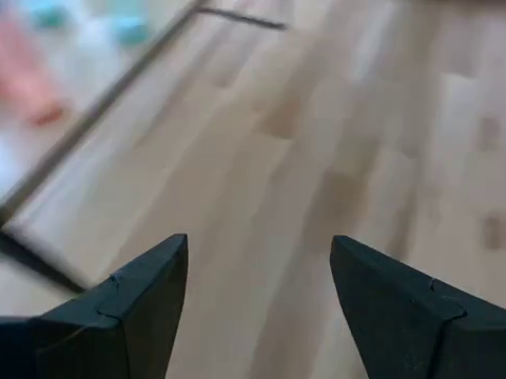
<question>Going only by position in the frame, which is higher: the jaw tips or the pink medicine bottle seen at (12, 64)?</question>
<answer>The pink medicine bottle seen at (12, 64).</answer>
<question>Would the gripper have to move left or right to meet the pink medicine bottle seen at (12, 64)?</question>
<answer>Left.</answer>
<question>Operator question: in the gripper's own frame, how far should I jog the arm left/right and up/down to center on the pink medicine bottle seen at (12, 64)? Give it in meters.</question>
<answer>Left by 0.139 meters, then up by 0.058 meters.</answer>
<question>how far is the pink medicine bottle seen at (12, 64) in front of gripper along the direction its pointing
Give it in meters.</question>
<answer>Approx. 0.111 meters.</answer>
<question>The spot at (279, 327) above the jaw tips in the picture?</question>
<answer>No.</answer>
